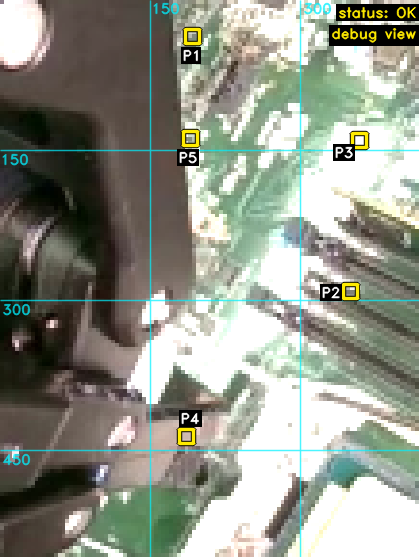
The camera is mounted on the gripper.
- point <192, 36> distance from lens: 26.9 cm
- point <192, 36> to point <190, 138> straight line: 3.4 cm
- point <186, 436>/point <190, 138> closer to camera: point <186, 436>
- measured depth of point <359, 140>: 24.0 cm
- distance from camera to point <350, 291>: 22.7 cm
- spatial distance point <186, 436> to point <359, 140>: 12.0 cm
